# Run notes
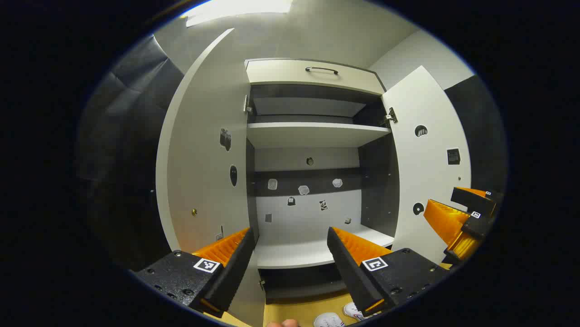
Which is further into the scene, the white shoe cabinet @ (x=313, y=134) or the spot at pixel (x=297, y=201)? spot at pixel (x=297, y=201)
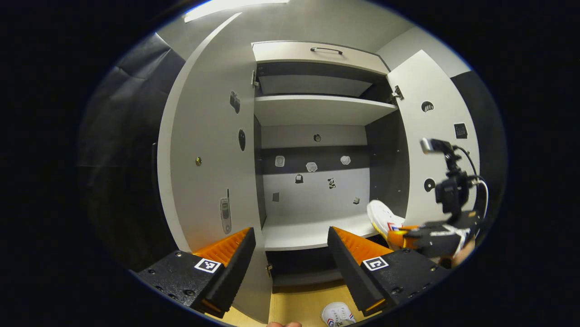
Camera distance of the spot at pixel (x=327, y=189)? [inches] 24
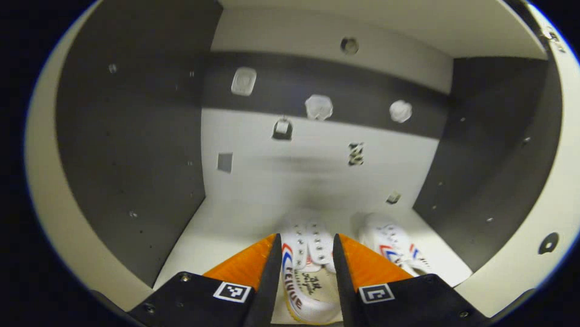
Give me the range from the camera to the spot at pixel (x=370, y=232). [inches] 11
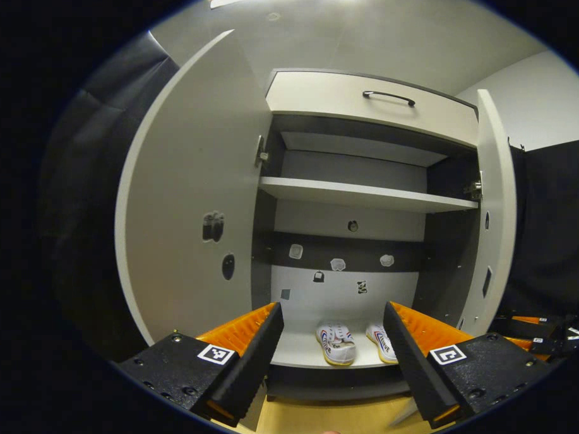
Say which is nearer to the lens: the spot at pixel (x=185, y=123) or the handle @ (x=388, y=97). spot at pixel (x=185, y=123)
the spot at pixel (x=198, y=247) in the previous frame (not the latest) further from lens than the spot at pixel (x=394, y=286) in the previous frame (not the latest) Yes.
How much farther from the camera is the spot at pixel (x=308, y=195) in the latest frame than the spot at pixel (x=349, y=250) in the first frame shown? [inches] 16
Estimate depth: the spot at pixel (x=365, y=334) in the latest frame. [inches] 19
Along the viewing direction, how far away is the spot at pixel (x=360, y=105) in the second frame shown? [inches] 15
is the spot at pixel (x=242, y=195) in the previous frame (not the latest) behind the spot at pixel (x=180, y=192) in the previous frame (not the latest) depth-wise Yes.
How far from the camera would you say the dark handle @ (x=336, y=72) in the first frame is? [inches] 16
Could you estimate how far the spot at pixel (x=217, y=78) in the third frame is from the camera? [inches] 12
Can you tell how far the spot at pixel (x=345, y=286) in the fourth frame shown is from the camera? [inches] 24
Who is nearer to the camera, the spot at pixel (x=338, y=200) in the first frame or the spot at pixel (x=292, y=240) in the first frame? spot at pixel (x=292, y=240) in the first frame
